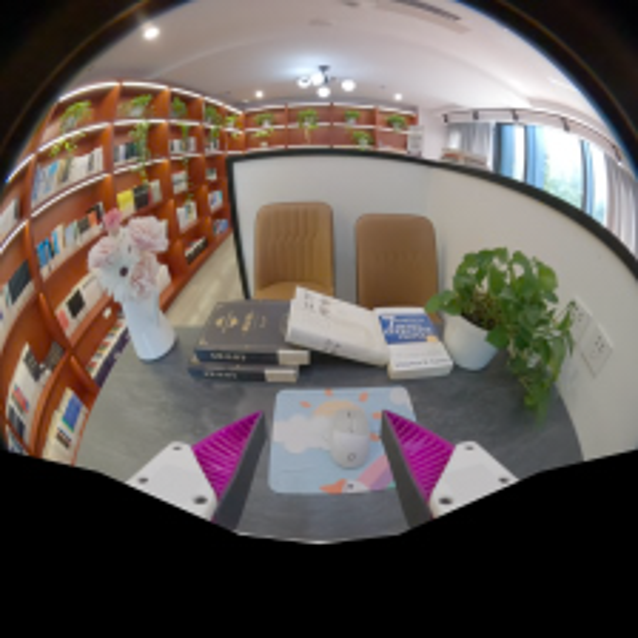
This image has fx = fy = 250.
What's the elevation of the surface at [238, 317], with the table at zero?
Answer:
The surface at [238, 317] is 6.7 centimetres above the table.
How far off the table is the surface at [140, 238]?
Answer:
The surface at [140, 238] is 30.5 centimetres above the table.
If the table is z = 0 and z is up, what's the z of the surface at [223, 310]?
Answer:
Relative to the table, the height of the surface at [223, 310] is 6.9 centimetres.
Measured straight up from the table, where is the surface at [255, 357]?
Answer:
The surface at [255, 357] is 4.8 centimetres above the table.
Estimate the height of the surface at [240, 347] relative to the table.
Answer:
The surface at [240, 347] is 6.4 centimetres above the table.
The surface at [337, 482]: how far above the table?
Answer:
The surface at [337, 482] is 0.0 centimetres above the table.
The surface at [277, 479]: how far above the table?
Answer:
Relative to the table, the height of the surface at [277, 479] is 0.0 centimetres.
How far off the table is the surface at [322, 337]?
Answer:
The surface at [322, 337] is 8.5 centimetres above the table.
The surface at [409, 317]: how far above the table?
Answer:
The surface at [409, 317] is 2.8 centimetres above the table.
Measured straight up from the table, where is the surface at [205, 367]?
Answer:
Measured up from the table, the surface at [205, 367] is at 2.9 centimetres.
